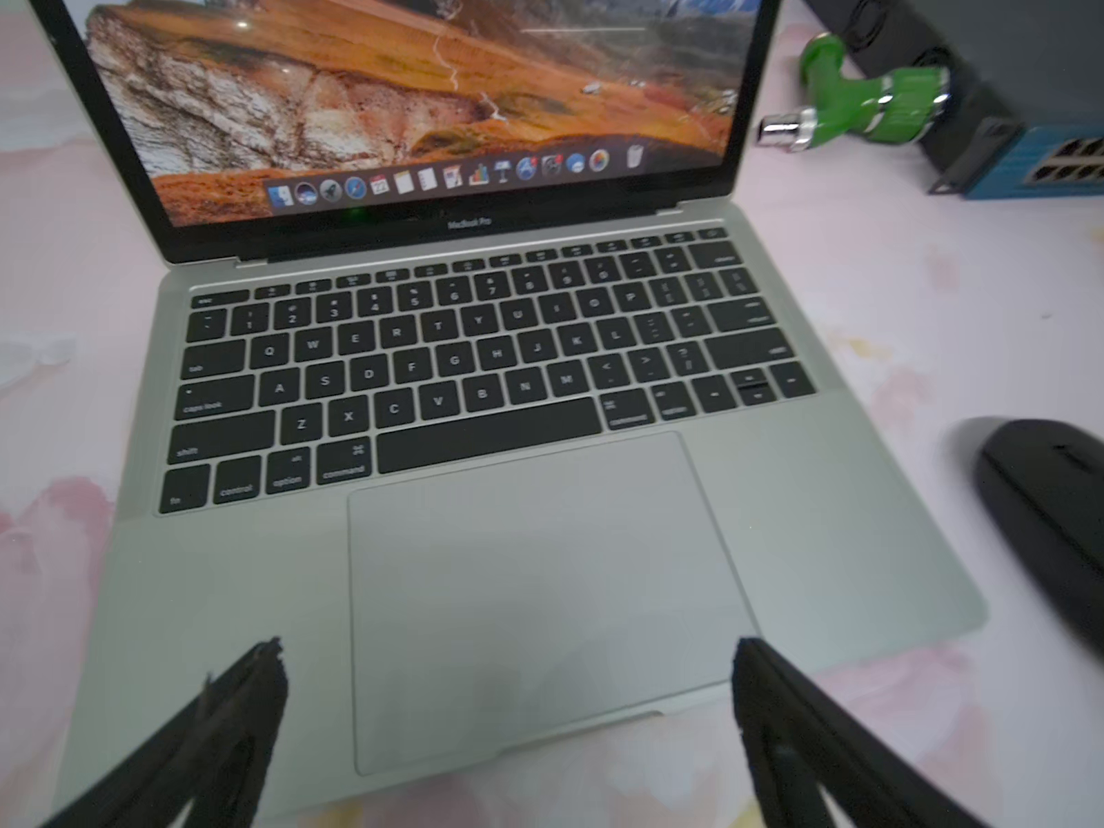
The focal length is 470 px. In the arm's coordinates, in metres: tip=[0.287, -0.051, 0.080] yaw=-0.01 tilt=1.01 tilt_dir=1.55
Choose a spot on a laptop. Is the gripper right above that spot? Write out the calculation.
Laptop: at (510, 461)
Going straight down, the gripper lands at: (507, 680)
Offset right in the picture ≈ 0.001 m
Offset up in the picture ≈ 0.073 m
Picture right, in the arm's axes = (cos(yaw), sin(yaw)) = (cos(-0.01), sin(-0.01)) = (1.000, -0.010)
Picture up, in the arm's axes = (-sin(yaw), cos(yaw)) = (0.010, 1.000)
Move = offset right · picture right + offset up · picture up = 0.001 · (1.000, -0.010) + 0.073 · (0.010, 1.000) = (0.002, 0.073) m
Goal = tip + move = (0.287, -0.051) + (0.002, 0.073) = (0.289, 0.022) m
Distance to move = √(0.002² + 0.073²) = 0.073 m
Lined up (within 0.02 m)? 0.073 ≥ 0.02, so no
